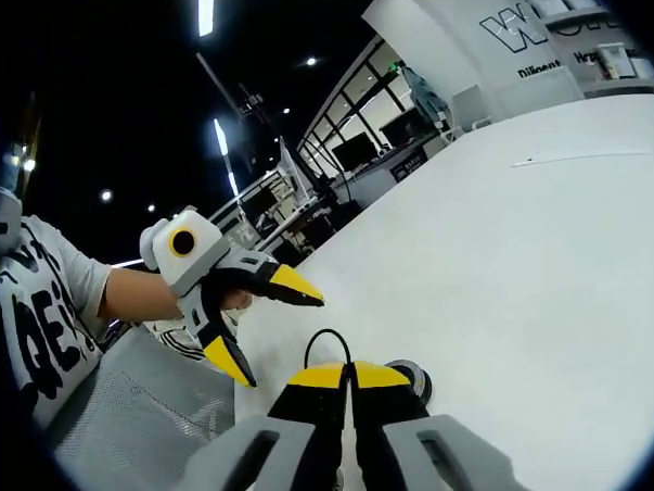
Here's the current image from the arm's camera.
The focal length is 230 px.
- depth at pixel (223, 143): 3015 mm.
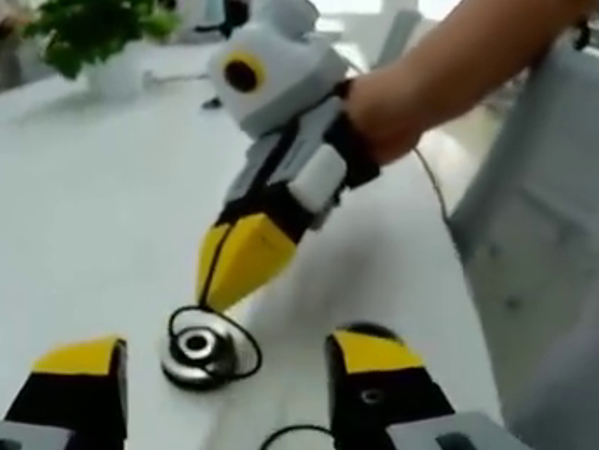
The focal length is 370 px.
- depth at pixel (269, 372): 198 mm.
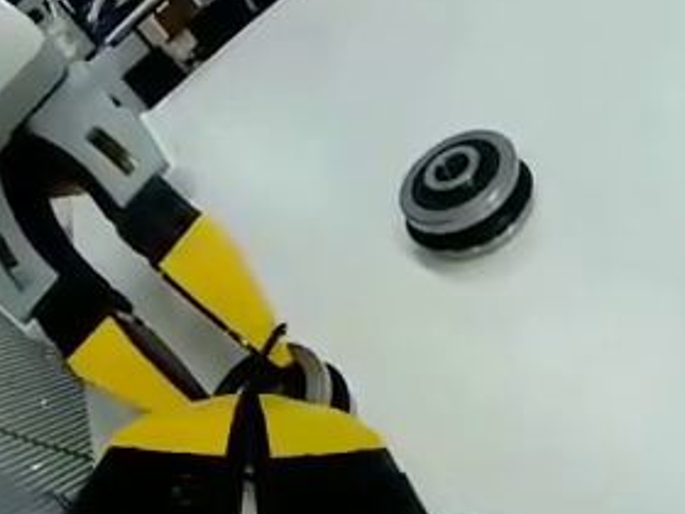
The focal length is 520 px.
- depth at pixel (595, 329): 119 mm.
